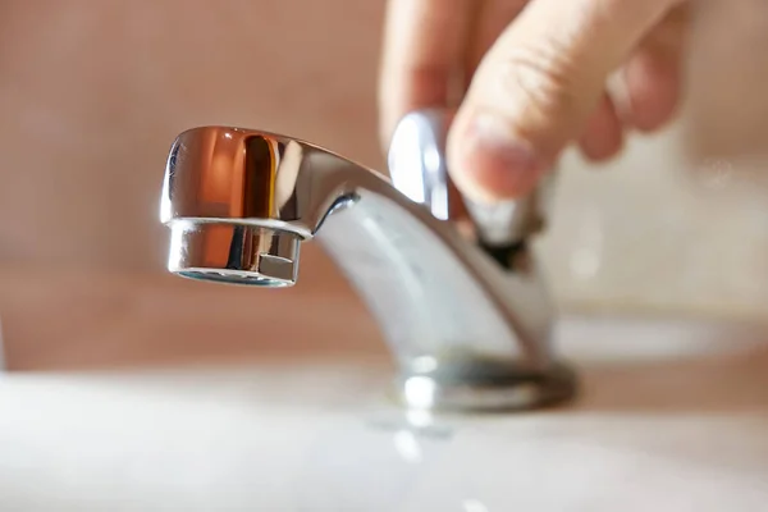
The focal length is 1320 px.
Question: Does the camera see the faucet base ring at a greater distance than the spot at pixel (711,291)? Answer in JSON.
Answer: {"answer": false}

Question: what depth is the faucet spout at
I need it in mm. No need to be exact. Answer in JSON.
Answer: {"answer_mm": 340}

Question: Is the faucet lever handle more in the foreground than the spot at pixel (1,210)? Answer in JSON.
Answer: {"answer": true}

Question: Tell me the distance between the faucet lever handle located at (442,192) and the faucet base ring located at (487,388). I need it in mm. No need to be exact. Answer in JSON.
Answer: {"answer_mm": 55}

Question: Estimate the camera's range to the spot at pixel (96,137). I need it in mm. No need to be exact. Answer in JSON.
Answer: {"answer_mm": 443}

